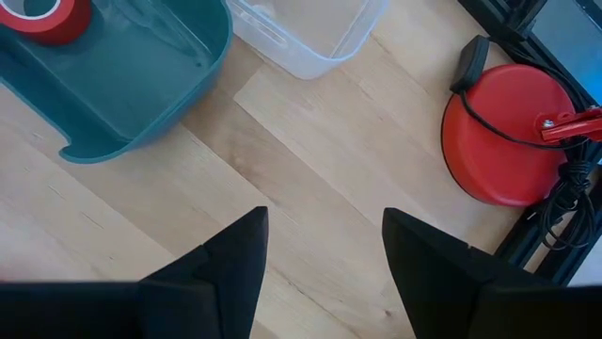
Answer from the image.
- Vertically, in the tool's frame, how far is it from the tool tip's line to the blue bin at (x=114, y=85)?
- 3.1cm up
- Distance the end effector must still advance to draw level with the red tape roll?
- 15.8cm
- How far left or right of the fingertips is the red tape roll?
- 19.9cm to the left
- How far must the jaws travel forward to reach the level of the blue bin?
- 17.5cm
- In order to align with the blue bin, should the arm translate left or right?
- left
